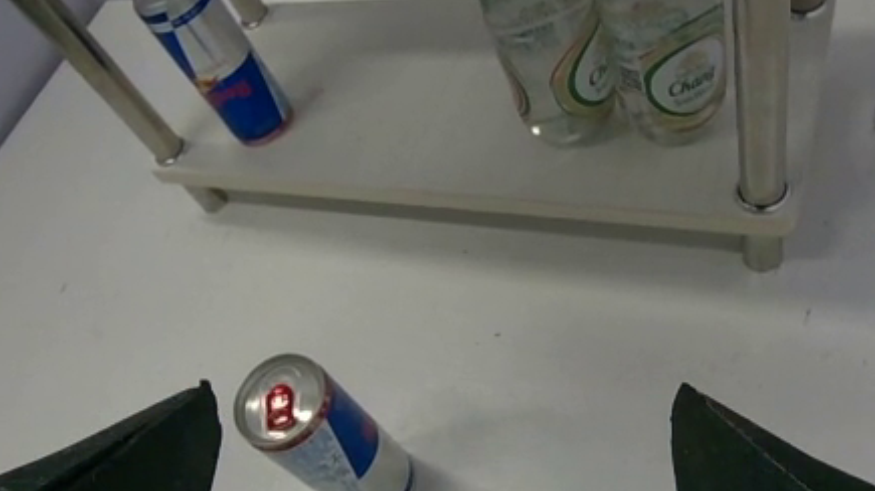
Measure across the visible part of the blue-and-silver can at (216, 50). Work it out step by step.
Physical size ≈ 5.1 cm
Endpoints: (185, 74), (243, 30)
Size in the image = √((243 − 185)² + (74 − 30)²) = 73 px
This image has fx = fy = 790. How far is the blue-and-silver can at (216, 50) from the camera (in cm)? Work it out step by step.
Depth = focal length × physical size / size in the image = 790 × 5.1 / 73 = 55.2 cm
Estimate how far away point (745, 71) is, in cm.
36.4
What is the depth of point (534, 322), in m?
0.527
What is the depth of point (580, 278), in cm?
53.5
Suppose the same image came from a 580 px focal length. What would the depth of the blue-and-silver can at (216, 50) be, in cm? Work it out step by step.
Depth = focal length × physical size / size in the image = 580 × 5.1 / 73 = 40.5 cm
